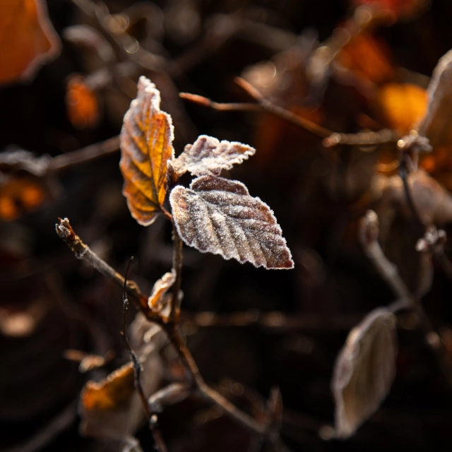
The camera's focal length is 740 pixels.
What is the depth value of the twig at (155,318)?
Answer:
23.8 centimeters.
